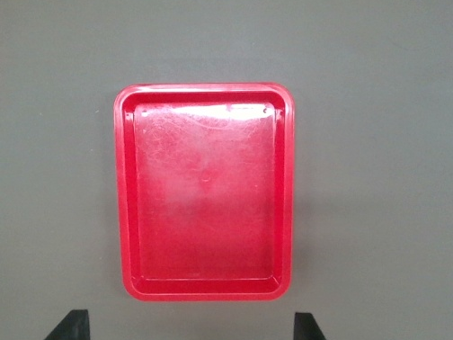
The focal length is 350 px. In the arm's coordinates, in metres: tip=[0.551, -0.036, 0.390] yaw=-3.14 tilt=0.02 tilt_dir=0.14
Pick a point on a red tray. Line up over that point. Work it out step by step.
Red tray: pixel (204, 192)
Spot straight below the gripper: (213, 201)
Offset right in the image: about -0.013 m
Offset up in the image: about 0.014 m
Image right, in the arm's axes = (cos(yaw), sin(yaw)) = (cos(-3.14), sin(-3.14)) = (-1.000, -0.002)
Image up, in the arm's axes = (-sin(yaw), cos(yaw)) = (0.002, -1.000)
Move = offset right * image right + offset up * image up = -0.013 * (-1.000, -0.002) + 0.014 * (0.002, -1.000) = (0.013, -0.014) m
Goal = tip + move = (0.551, -0.036) + (0.013, -0.014) = (0.564, -0.050) m
Length of the move = sqrt(0.013^2 + (-0.014)^2) = 0.019 m
Lined up before moving (within 0.02 m)? 0.019 < 0.02, so yes
